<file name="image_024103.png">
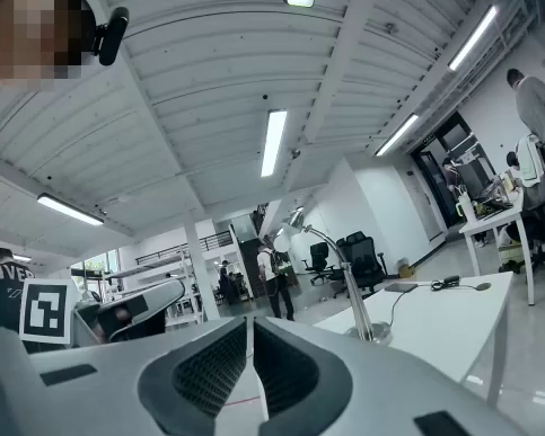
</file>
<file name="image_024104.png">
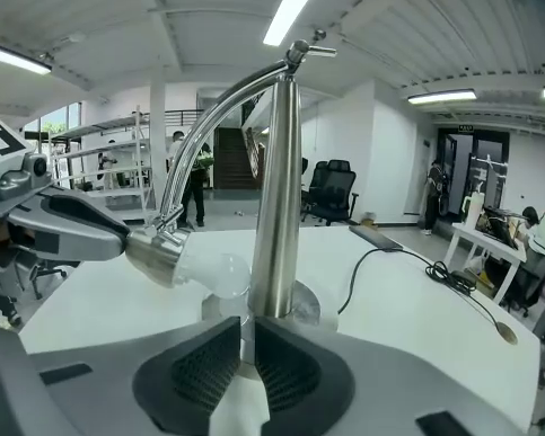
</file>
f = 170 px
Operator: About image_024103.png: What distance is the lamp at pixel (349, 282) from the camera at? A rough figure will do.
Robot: Its depth is about 0.5 m.
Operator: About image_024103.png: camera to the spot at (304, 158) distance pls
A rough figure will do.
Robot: Estimated at 3.1 m.
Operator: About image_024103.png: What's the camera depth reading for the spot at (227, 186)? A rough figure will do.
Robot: Roughly 3.4 m.
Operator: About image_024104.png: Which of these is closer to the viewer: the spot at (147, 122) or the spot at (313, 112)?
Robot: The spot at (147, 122) sits closer.
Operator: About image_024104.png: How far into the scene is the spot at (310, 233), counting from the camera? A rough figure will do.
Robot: Roughly 0.5 m.
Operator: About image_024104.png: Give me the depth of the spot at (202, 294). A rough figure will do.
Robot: Its depth is about 0.2 m.
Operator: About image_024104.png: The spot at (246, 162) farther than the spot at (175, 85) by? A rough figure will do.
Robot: The spot at (246, 162) sits 2.6 m further back.
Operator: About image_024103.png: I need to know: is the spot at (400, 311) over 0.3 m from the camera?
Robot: Yes.
